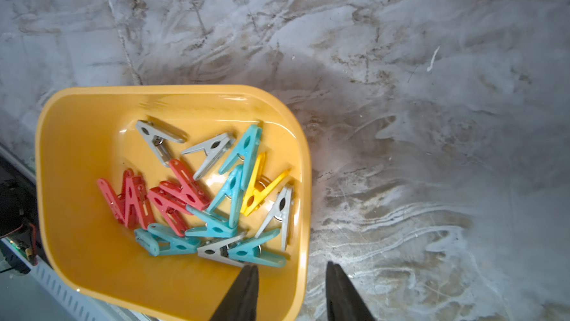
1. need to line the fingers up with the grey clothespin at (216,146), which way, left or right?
Left.
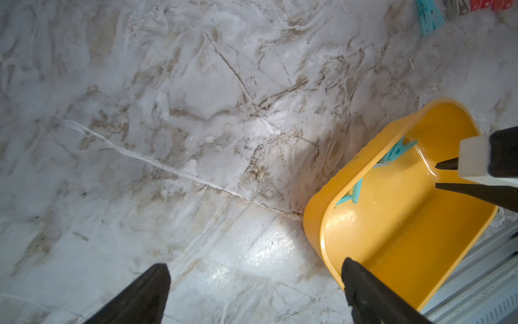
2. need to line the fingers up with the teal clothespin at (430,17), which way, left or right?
Right.
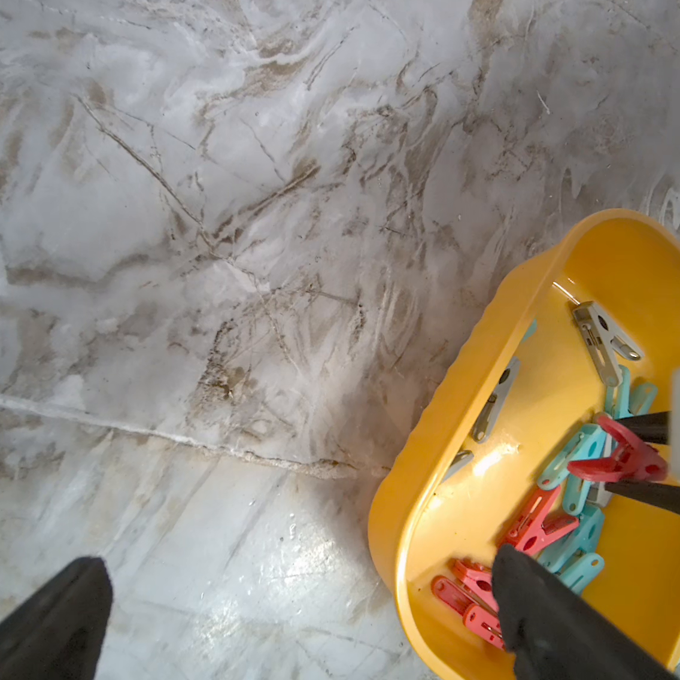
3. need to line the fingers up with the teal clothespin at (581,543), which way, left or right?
Right.
